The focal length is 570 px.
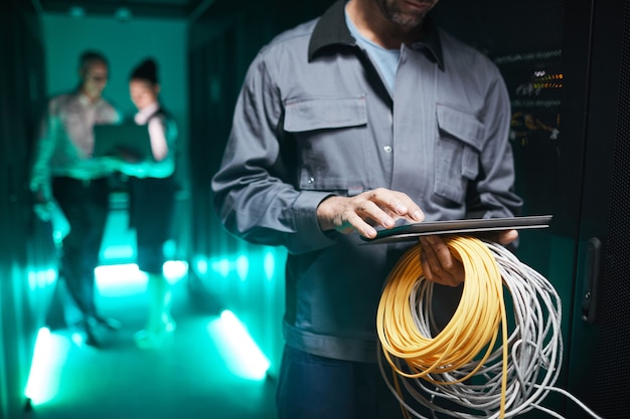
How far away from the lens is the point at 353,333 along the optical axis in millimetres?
1282

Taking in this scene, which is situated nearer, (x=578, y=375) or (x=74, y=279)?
(x=578, y=375)

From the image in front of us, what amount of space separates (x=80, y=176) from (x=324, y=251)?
1.28 meters

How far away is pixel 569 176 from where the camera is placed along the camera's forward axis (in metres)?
1.38

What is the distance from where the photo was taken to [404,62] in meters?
1.31

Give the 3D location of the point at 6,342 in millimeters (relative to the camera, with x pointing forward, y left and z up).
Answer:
(2029, 1105, -476)

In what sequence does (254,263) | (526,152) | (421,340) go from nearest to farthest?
(421,340) → (526,152) → (254,263)

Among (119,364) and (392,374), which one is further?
(119,364)

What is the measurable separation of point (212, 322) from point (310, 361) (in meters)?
1.48

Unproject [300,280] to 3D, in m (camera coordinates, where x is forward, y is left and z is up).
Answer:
(1.33, 0.03, -0.17)

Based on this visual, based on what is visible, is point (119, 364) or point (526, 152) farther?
point (119, 364)

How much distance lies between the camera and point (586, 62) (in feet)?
4.25

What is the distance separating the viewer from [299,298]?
1.33 meters

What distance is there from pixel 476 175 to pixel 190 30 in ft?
4.65

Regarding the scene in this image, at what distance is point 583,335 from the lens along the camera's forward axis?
4.39 ft

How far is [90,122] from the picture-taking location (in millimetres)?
2066

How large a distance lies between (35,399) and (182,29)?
1.54 meters

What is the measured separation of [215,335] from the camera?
2.72 meters

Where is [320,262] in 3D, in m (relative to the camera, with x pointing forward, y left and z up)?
(1.30, -0.01, -0.12)

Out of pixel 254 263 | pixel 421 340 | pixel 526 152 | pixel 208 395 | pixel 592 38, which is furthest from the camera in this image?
pixel 254 263

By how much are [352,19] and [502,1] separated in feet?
1.95

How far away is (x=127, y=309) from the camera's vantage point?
2223 mm

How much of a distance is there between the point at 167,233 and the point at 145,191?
0.69ft
